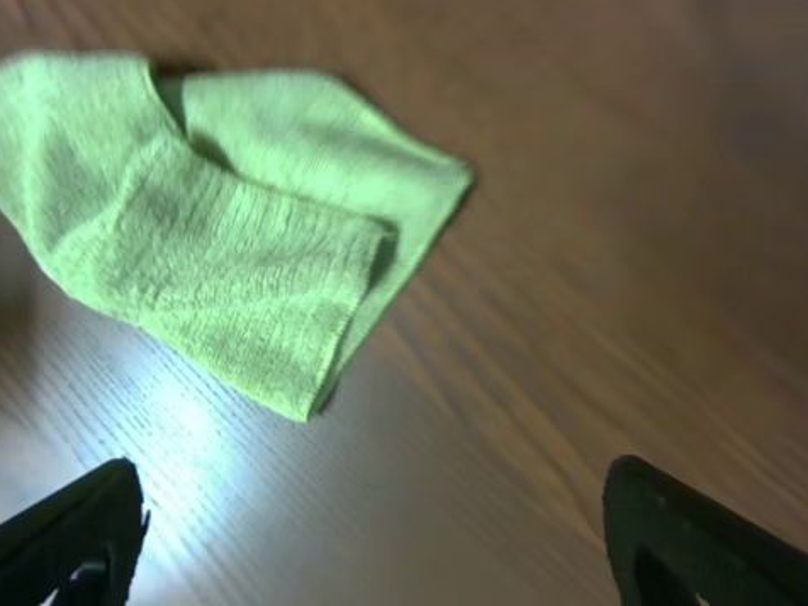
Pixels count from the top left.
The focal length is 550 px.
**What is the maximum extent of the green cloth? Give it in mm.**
254 mm

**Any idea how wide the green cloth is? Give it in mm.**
149 mm

